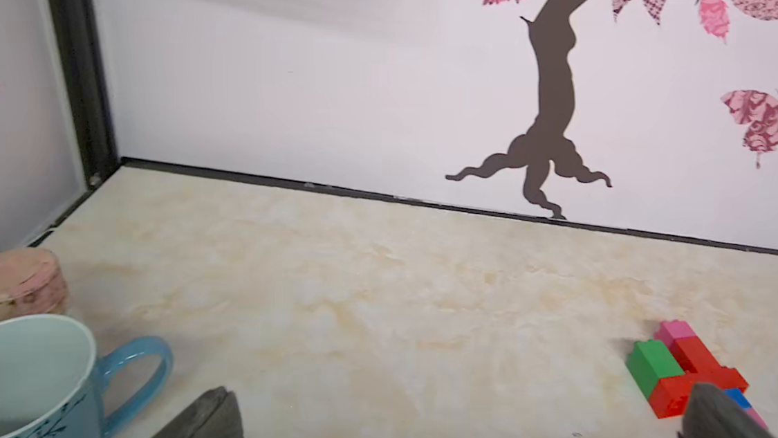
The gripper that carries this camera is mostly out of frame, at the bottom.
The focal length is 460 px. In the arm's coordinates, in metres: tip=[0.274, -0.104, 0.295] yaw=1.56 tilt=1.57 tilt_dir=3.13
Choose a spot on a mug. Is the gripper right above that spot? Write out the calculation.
Mug: at (30, 379)
Going straight down, the gripper lands: below the picture
Offset right in the picture ~ -0.234 m
Offset up in the picture ~ 0.141 m
Picture right, in the arm's axes = (cos(yaw), sin(yaw)) = (cos(1.56), sin(1.56)) = (0.011, 1.000)
Picture up, in the arm's axes = (-sin(yaw), cos(yaw)) = (-1.000, 0.011)
Move = offset right * picture right + offset up * picture up = -0.234 * (0.011, 1.000) + 0.141 * (-1.000, 0.011) = (-0.144, -0.232) m
Goal = tip + move = (0.274, -0.104) + (-0.144, -0.232) = (0.130, -0.336) m
Length of the move = sqrt((-0.144)**2 + (-0.232)**2) = 0.273 m
Lined up (within 0.02 m)? 0.273 >= 0.02, so no
